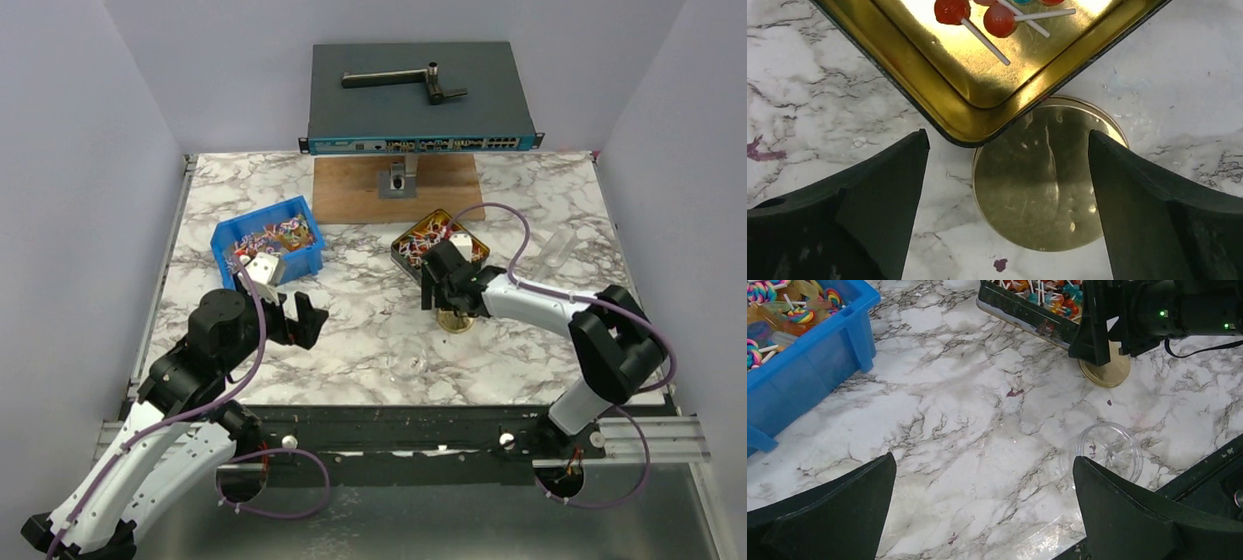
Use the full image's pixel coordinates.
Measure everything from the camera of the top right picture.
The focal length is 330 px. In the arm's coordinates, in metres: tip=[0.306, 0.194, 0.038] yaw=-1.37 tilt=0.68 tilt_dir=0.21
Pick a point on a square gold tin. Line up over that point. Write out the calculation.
Square gold tin: pixel (959, 94)
Going straight down, the gripper lands at: (1007, 132)
Gap right in the image ≈ -0.024 m
Gap up in the image ≈ 0.017 m
Image right, in the arm's axes = (cos(yaw), sin(yaw)) = (cos(-1.37), sin(-1.37)) = (0.199, -0.980)
Image up, in the arm's axes = (-sin(yaw), cos(yaw)) = (0.980, 0.199)
Move = gap right * image right + gap up * image up = -0.024 * (0.199, -0.980) + 0.017 * (0.980, 0.199) = (0.012, 0.027) m
Target = tip + move = (0.306, 0.194) + (0.012, 0.027) = (0.318, 0.221) m
Length of the move = sqrt(0.012^2 + 0.027^2) = 0.030 m
Lined up before the move (within 0.02 m)? 0.030 >= 0.02, so no
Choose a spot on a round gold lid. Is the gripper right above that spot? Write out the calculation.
Round gold lid: pixel (1047, 182)
Going straight down, the gripper lands at: (1007, 132)
Gap right in the image ≈ 0.019 m
Gap up in the image ≈ -0.027 m
Image right, in the arm's axes = (cos(yaw), sin(yaw)) = (cos(-1.37), sin(-1.37)) = (0.199, -0.980)
Image up, in the arm's axes = (-sin(yaw), cos(yaw)) = (0.980, 0.199)
Move = gap right * image right + gap up * image up = 0.019 * (0.199, -0.980) + (-0.027) * (0.980, 0.199) = (-0.023, -0.024) m
Target = tip + move = (0.306, 0.194) + (-0.023, -0.024) = (0.283, 0.170) m
Length of the move = sqrt((-0.023)^2 + (-0.024)^2) = 0.033 m
Lined up (within 0.02 m)? 0.033 >= 0.02, so no
